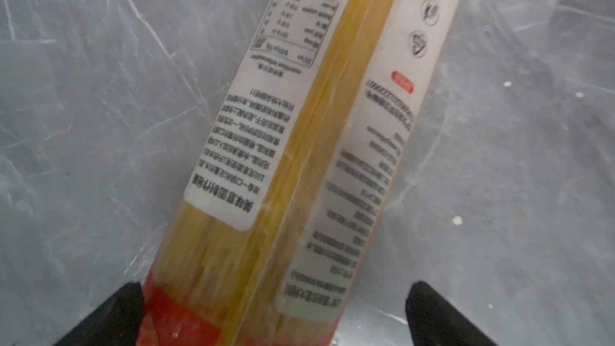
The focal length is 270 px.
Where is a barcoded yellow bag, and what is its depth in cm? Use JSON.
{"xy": [251, 278], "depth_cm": 9.4}
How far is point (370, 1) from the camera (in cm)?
11.2
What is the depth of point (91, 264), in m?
0.126
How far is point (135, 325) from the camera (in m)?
0.088
